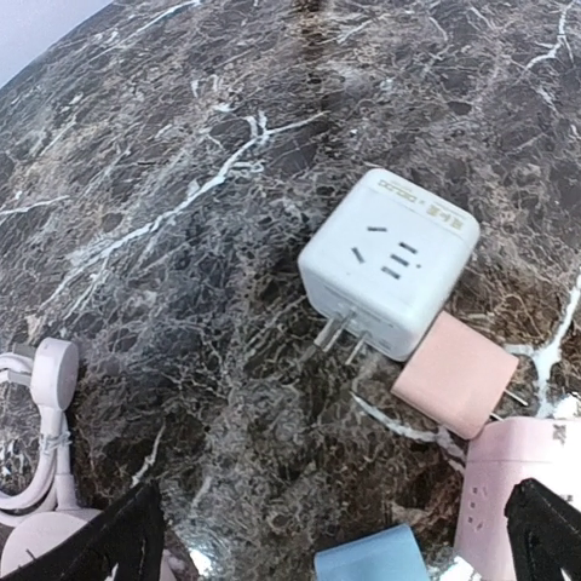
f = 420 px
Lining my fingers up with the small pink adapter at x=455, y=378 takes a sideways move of 4.9 cm right.
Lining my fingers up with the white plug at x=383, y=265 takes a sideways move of 1.6 cm right.
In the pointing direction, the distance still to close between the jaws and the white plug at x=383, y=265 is 8.2 cm.
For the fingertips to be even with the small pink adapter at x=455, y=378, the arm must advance 7.5 cm.
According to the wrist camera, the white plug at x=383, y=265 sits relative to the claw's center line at 3.3 cm up.
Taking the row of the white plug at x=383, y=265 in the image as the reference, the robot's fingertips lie below it.
